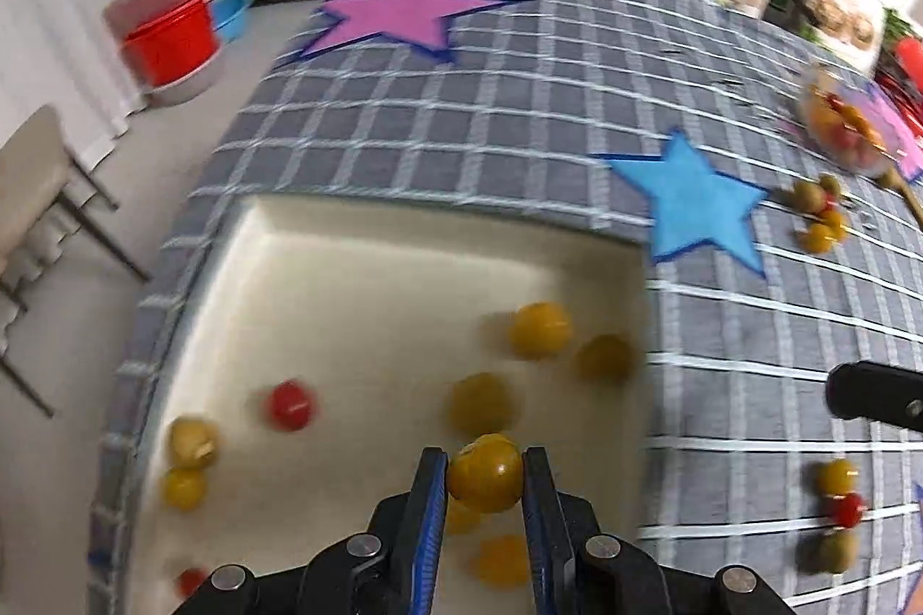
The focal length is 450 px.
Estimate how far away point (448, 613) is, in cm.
16.2
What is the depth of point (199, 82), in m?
1.06
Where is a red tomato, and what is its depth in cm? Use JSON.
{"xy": [289, 405], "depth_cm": 17.5}
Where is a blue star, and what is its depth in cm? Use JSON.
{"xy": [699, 205], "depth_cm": 25.4}
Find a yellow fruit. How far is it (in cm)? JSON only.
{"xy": [486, 473], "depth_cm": 11.1}
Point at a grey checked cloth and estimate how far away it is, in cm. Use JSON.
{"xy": [607, 62], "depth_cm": 31.3}
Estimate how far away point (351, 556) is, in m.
0.07
